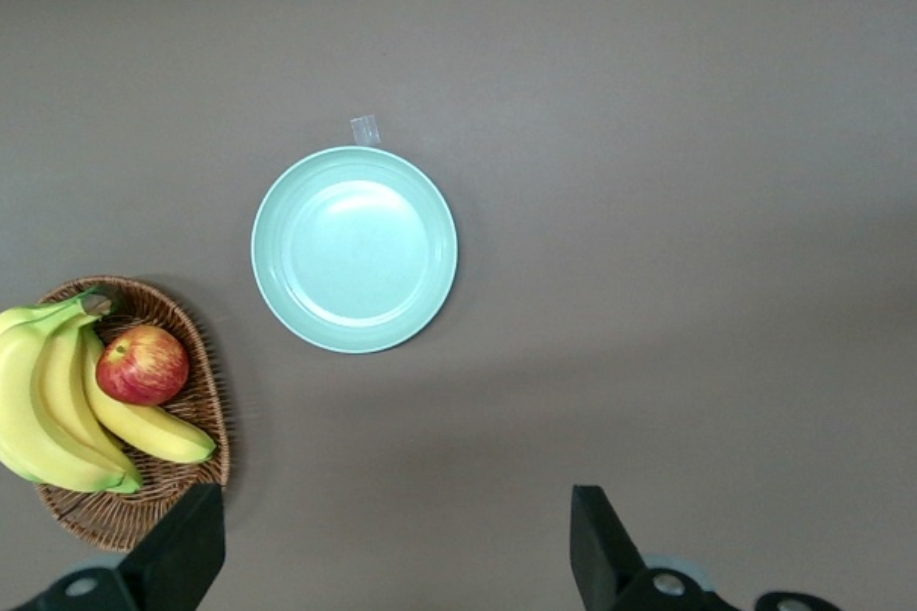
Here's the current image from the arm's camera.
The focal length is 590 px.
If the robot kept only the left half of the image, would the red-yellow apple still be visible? Yes.
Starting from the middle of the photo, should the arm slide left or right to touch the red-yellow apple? Left.
